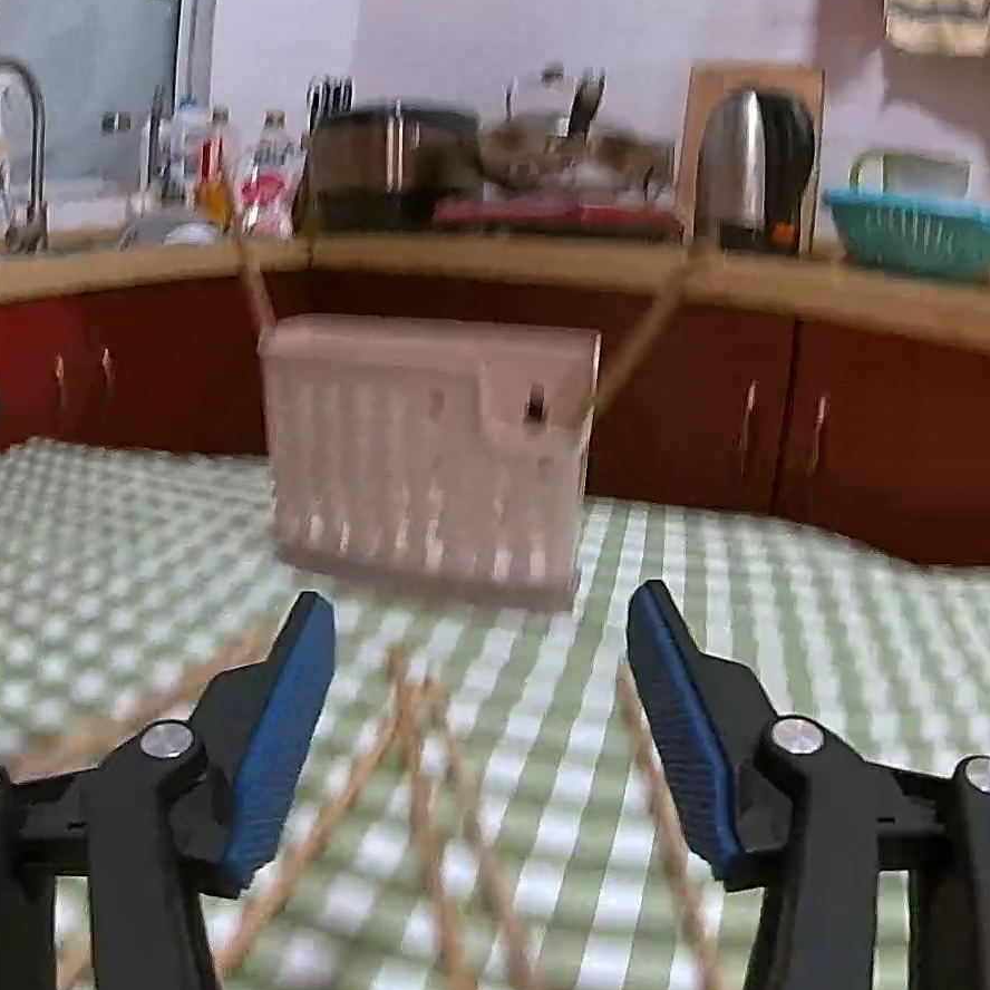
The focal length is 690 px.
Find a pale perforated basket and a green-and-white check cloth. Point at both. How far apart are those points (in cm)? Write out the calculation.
Pale perforated basket: at (427, 450), depth ≈ 35.4 cm
Green-and-white check cloth: at (18, 597), depth ≈ 35.0 cm
Gap in the image plane ≈ 27.9 cm
Depth gap = 35.4 - 35.0 = 0.4 cm
Straight-line distance = √(gap in the image plane² + depth gap²) = √(27.9² + 0.4²) = 27.9 cm
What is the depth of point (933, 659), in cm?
31.3
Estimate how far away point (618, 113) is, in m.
1.226
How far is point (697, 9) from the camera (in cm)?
106.6
